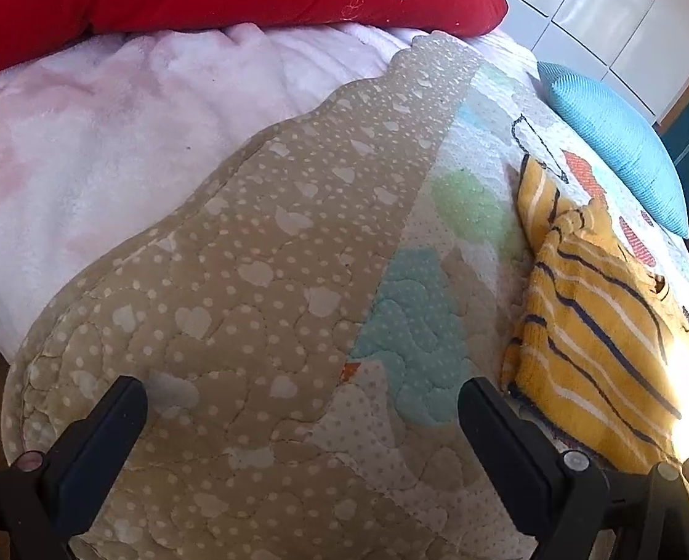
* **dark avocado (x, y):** Not visible.
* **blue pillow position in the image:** (615, 135)
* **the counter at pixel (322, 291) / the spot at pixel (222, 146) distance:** Counter not found.
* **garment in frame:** Yes.
